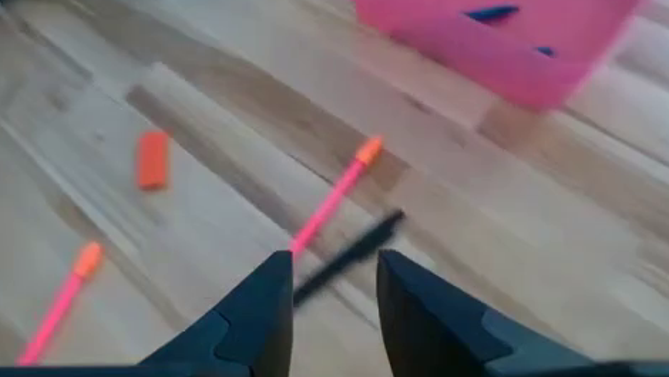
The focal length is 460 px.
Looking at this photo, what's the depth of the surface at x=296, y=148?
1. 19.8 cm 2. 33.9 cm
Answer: 2
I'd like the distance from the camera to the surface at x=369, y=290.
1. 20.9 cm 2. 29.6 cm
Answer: 2
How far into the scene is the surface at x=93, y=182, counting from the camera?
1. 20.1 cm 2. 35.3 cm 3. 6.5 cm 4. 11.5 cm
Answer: 2
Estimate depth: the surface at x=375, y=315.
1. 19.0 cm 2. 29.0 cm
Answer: 2
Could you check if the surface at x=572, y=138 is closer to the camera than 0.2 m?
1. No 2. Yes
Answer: 1
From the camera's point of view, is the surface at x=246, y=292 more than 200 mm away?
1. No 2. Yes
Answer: 1
